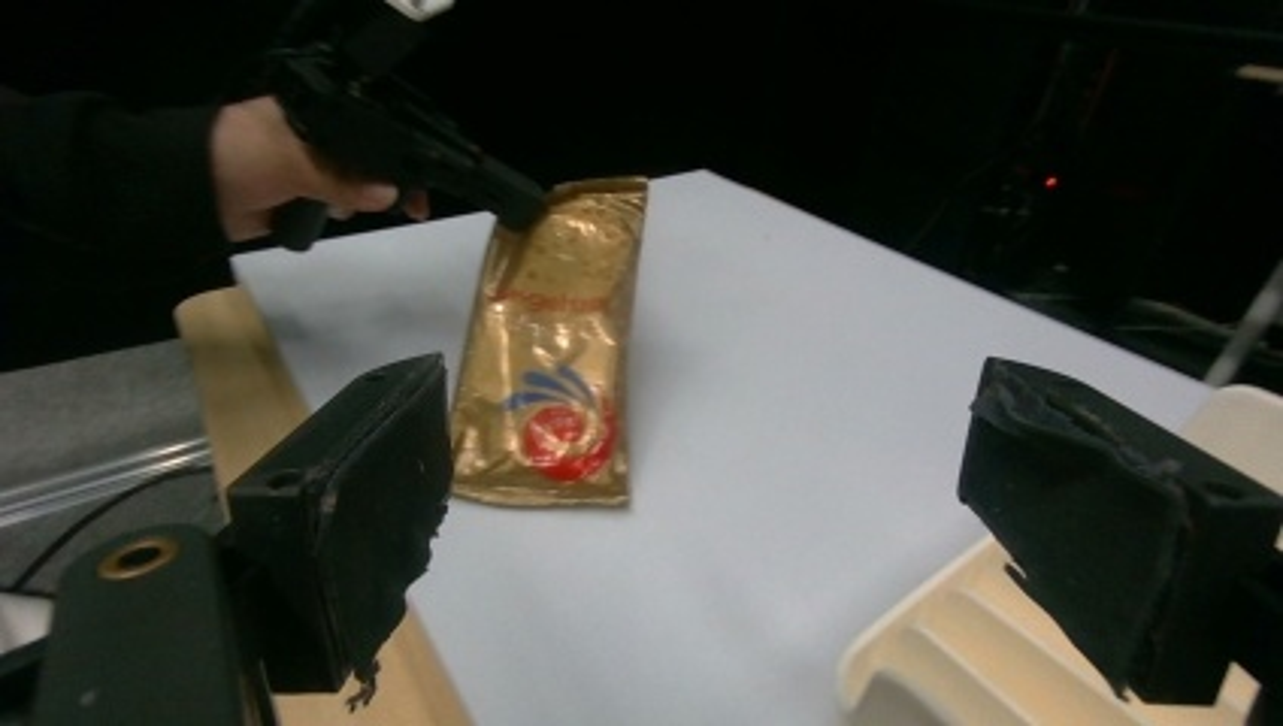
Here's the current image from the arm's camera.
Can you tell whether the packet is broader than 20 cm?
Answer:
no
